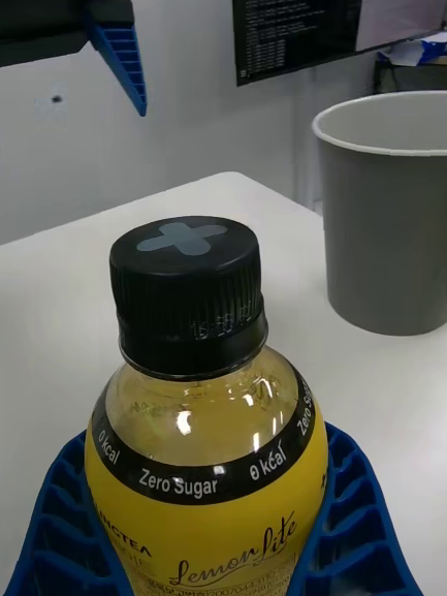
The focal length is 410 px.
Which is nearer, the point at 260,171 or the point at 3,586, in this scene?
the point at 3,586

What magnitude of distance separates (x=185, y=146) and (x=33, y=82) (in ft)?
2.10

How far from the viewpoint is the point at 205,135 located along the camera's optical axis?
5.919 ft

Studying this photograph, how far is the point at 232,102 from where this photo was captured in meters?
1.79

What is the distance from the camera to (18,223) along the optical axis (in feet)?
5.12

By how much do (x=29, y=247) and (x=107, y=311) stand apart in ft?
0.99

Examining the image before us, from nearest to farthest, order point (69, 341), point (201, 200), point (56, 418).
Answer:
point (56, 418) < point (69, 341) < point (201, 200)

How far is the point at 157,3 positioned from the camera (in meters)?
1.45

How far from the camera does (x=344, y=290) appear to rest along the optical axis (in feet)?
1.62

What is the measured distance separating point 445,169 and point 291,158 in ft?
6.21

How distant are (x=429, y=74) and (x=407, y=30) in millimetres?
603

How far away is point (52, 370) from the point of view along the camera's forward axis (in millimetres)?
501

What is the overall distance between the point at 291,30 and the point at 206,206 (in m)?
1.01

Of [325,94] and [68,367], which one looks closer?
[68,367]

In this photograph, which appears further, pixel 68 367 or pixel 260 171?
pixel 260 171

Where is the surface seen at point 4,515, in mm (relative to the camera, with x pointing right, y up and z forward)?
(-197, -197, 355)

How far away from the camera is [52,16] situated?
30.0 centimetres

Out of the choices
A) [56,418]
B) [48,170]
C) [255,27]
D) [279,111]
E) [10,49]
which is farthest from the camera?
[279,111]

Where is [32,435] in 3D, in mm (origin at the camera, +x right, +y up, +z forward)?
(-203, -146, 423)

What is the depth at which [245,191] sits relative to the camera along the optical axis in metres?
0.86

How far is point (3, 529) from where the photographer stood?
345mm

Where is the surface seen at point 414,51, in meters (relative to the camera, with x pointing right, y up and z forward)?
(0.849, 1.098, 1.813)

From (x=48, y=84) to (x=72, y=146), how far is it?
222 mm
